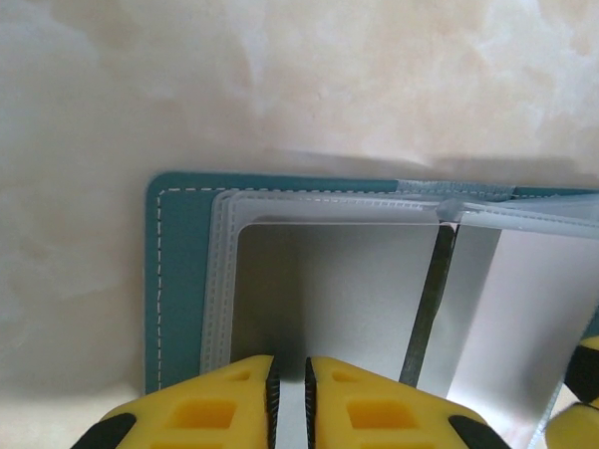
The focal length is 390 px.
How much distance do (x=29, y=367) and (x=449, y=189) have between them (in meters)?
0.110

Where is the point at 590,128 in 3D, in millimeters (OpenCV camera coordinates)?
(92, -30, 126)

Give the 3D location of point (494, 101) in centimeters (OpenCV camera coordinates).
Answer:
(5.2, -3.3, 10.6)

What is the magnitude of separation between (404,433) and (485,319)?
0.059 meters

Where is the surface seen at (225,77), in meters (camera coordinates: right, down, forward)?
(-0.015, -0.029, 0.077)

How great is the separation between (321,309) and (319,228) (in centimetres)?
2.0

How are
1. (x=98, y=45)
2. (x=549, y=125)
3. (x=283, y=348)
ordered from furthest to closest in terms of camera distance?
(x=549, y=125), (x=283, y=348), (x=98, y=45)

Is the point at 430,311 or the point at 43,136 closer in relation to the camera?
the point at 43,136

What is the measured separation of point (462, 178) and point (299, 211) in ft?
0.176

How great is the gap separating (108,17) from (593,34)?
126 mm

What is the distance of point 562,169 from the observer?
12.7 cm

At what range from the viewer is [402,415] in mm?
69

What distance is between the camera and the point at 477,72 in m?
0.101

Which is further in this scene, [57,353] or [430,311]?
[430,311]

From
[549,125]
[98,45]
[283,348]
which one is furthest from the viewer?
[549,125]

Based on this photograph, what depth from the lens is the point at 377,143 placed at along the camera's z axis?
96 mm

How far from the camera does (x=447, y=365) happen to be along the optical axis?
10.9cm

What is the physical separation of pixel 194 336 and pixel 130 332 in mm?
14

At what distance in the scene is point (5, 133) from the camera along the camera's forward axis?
66 millimetres

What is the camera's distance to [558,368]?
0.123 meters

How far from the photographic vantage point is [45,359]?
0.080 meters

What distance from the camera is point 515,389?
11.9cm

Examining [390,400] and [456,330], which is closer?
[390,400]
